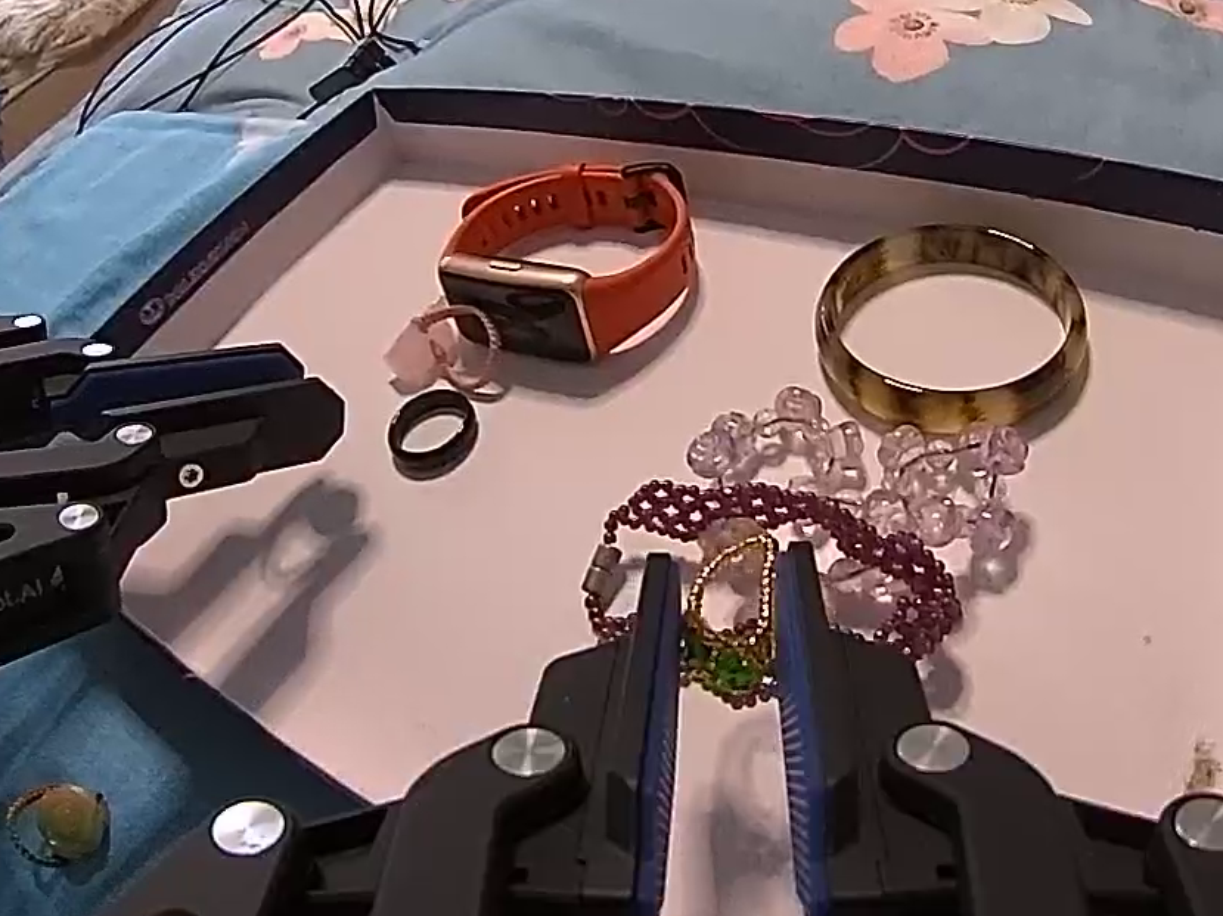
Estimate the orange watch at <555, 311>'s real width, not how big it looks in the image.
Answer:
Best guess: 6 centimeters.
